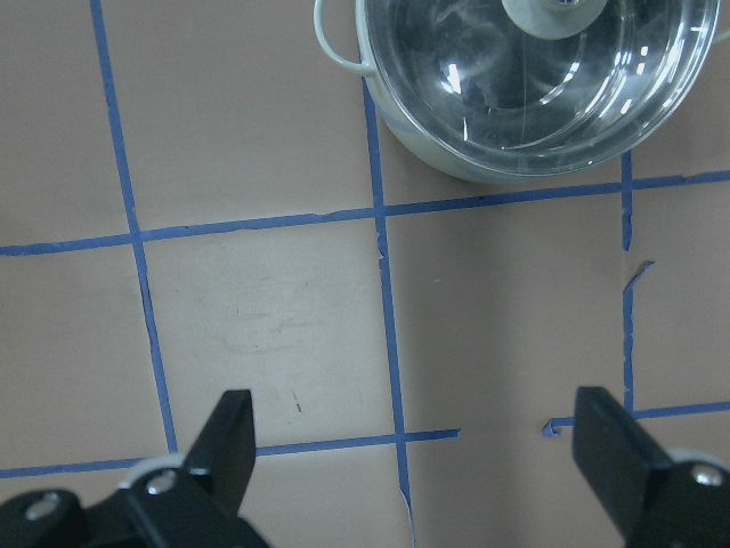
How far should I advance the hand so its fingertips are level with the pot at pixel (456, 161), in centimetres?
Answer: About 25.2 cm.
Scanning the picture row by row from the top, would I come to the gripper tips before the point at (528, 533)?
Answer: Yes.
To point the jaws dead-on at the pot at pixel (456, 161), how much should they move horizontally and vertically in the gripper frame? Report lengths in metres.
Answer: It's 0.043 m right and 0.070 m up in the gripper's frame.
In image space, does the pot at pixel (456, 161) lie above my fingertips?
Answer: Yes.
